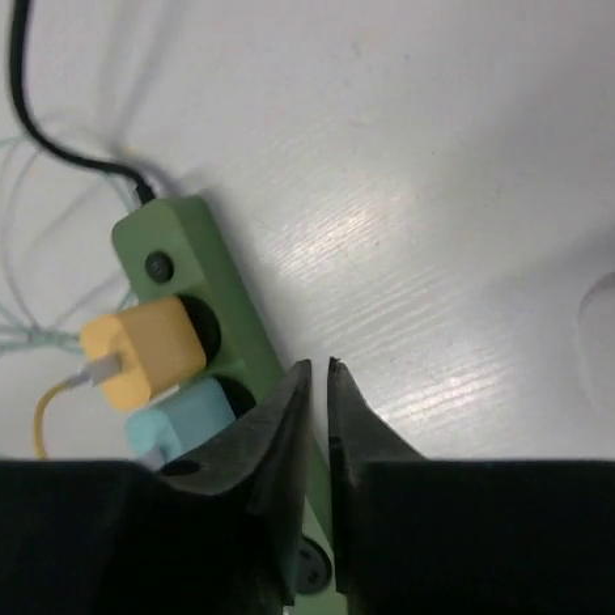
Input: Would you disagree or agree with calling it a mistake to say the teal plug seen at (174,425) is right of the gripper from the camera's view?
Output: agree
Input: With respect to the teal plug seen at (174,425), does a leftward slide of the gripper in the camera image move it toward it or away from it?
Output: toward it
Input: If a hook dragged the green power strip seen at (177,228) horizontally until it lined up with the picture's centre, would it move left or right?
Output: right
